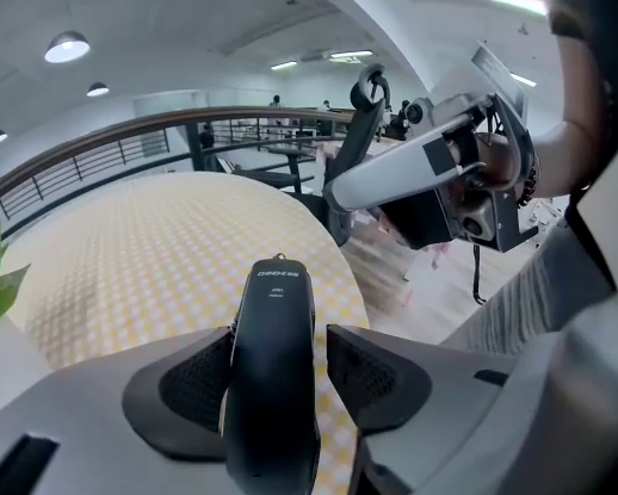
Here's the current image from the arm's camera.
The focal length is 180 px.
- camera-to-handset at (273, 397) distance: 0.089 m
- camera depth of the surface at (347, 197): 0.102 m
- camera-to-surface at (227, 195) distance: 0.383 m
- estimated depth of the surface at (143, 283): 0.170 m
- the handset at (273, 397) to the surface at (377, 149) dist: 1.446 m
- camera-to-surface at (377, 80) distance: 0.538 m
